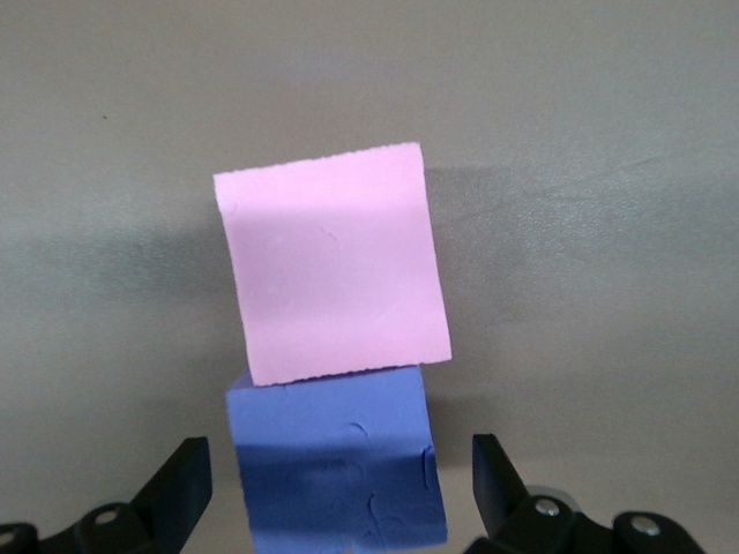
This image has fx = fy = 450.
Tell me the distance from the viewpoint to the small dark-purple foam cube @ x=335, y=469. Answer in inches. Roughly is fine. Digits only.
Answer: 5
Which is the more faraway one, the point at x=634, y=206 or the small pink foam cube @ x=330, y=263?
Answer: point at x=634, y=206
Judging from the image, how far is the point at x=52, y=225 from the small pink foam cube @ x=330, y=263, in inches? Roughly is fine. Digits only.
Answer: 6
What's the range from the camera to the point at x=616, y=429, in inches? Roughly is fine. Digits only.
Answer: 7
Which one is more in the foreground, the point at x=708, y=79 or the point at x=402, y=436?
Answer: point at x=402, y=436
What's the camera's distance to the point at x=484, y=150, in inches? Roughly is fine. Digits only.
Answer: 7
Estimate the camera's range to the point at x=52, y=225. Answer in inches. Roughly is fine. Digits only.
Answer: 7
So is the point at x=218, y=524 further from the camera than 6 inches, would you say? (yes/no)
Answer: Yes
